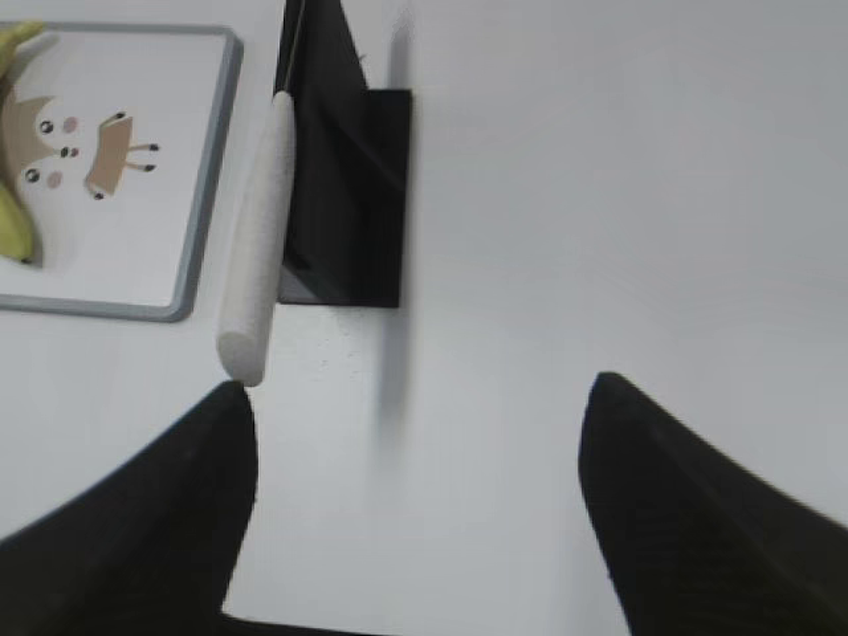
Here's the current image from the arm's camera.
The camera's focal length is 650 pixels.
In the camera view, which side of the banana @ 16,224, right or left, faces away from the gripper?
left
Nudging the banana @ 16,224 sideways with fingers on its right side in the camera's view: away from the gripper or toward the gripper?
away from the gripper
